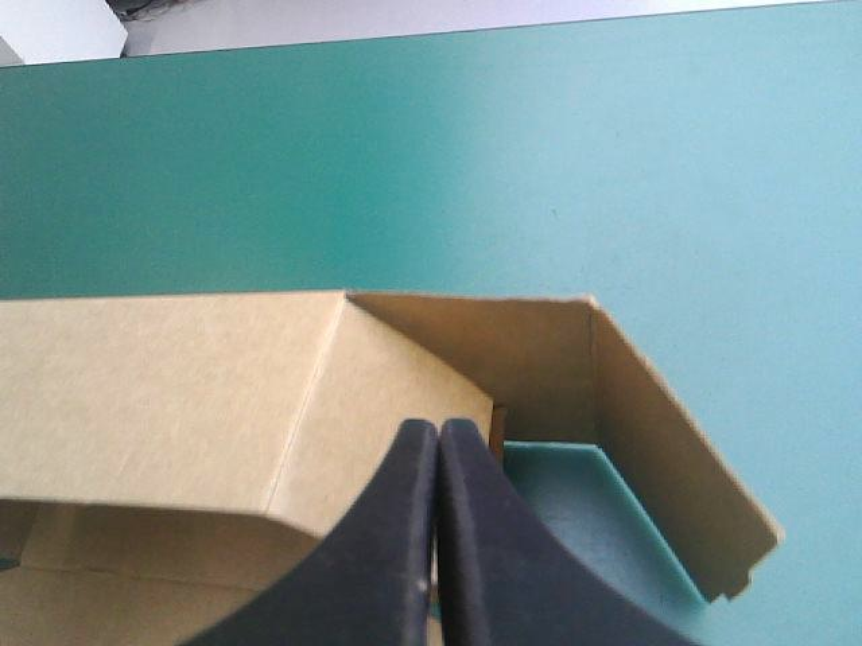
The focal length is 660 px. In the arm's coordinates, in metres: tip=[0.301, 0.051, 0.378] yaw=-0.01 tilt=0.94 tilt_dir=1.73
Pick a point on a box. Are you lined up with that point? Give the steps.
Box: at (193, 436)
Going straight down, the gripper lands at: (540, 631)
Gap right in the picture ≈ -0.127 m
Gap up in the picture ≈ 0.057 m
Picture right, in the arm's axes = (cos(yaw), sin(yaw)) = (cos(-0.01), sin(-0.01)) = (1.000, -0.010)
Picture up, in the arm's axes = (-sin(yaw), cos(yaw)) = (0.010, 1.000)
Move = gap right × picture right + gap up × picture up = -0.127 × (1.000, -0.010) + 0.057 × (0.010, 1.000) = (-0.126, 0.058) m
Target = tip + move = (0.301, 0.051) + (-0.126, 0.058) = (0.175, 0.109) m
Length of the move = √((-0.126)² + 0.058²) = 0.139 m
Lined up (within 0.02 m)? 0.139 ≥ 0.02, so no
